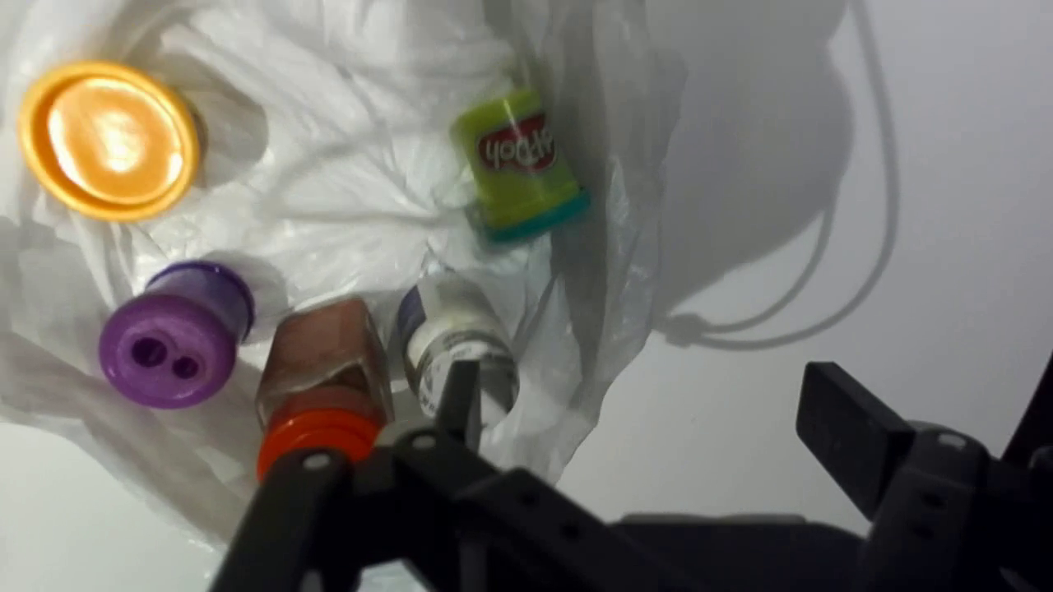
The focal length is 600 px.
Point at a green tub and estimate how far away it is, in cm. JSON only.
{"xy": [520, 164], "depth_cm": 24.8}
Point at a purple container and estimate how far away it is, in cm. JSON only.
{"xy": [169, 349], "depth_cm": 22.1}
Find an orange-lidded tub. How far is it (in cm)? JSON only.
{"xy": [112, 141], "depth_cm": 20.0}
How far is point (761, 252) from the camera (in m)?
0.35
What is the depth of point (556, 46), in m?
0.24
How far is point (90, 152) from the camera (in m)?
0.20
